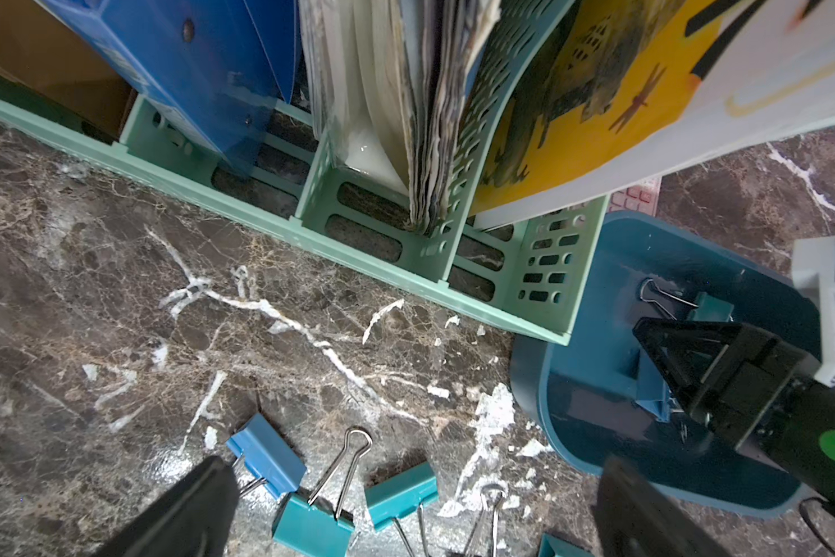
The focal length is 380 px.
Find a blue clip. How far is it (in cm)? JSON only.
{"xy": [261, 449], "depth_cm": 24.0}
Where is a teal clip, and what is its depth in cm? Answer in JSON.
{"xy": [310, 529], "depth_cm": 25.2}
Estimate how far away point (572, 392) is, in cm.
30.9
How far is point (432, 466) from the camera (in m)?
0.286
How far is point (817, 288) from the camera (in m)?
0.230
